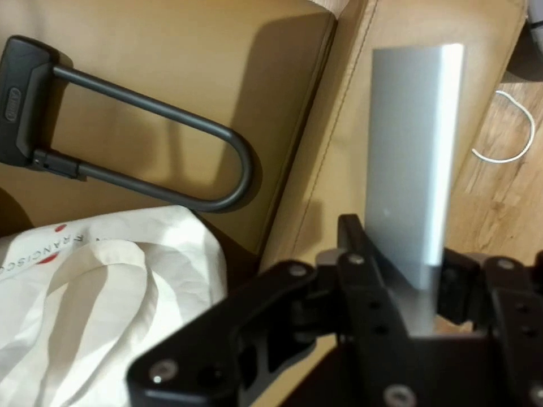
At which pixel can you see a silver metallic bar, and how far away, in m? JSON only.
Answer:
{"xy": [407, 158], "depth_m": 0.127}

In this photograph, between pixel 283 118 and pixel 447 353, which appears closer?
pixel 447 353

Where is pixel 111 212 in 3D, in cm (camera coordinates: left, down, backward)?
(19.6, 1.1, -52.8)

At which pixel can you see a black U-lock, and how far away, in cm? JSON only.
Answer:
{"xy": [20, 107], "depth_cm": 46.6}

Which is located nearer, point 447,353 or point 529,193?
point 447,353

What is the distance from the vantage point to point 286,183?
0.529 meters

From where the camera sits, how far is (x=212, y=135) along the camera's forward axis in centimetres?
50.5

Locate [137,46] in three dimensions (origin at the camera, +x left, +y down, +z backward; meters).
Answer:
(0.150, -0.177, -0.480)

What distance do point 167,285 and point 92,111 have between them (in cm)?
22.0

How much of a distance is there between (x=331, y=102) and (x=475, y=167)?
2.699ft

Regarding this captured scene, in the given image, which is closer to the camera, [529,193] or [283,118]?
[283,118]

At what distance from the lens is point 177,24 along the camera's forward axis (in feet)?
1.563

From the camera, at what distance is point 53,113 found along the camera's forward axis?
1.620 feet

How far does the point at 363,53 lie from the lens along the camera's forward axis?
0.858 ft

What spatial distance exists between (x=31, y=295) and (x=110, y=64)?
260 mm

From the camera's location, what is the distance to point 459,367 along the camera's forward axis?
0.085 metres

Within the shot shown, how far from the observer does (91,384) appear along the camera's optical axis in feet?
1.156

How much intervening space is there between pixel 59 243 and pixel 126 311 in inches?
5.56

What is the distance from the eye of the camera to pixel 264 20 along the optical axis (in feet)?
1.579
